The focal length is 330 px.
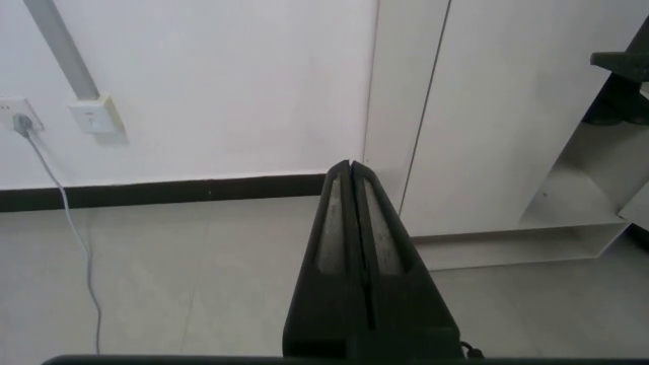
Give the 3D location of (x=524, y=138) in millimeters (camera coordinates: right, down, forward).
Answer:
(283, -65, 456)

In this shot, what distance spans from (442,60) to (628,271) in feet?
2.331

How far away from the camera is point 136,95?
1.991 ft

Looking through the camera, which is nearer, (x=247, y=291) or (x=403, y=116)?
(x=403, y=116)

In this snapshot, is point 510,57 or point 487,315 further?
point 487,315

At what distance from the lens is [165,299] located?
623 millimetres

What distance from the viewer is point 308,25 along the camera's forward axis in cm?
56.4

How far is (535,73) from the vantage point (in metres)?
0.390

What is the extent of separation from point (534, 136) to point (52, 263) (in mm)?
901

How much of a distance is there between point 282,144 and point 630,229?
0.845 meters

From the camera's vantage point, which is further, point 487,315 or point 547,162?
point 487,315

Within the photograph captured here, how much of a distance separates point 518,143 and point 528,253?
361 millimetres

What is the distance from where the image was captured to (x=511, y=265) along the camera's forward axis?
2.293 ft

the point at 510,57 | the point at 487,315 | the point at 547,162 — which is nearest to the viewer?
the point at 510,57

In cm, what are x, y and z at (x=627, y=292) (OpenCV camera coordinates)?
(63.1, 22.4, 67.1)

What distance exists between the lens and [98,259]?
2.204 feet

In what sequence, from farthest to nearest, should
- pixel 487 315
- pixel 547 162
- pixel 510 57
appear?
1. pixel 487 315
2. pixel 547 162
3. pixel 510 57

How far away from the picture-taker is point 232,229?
2.374 feet

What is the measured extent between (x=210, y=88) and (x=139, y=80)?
123 millimetres

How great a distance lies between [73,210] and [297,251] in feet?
1.714

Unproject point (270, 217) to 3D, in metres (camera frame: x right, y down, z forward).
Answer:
(-0.118, 0.074, 0.749)

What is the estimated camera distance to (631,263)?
0.714 meters

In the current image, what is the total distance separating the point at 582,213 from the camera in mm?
635
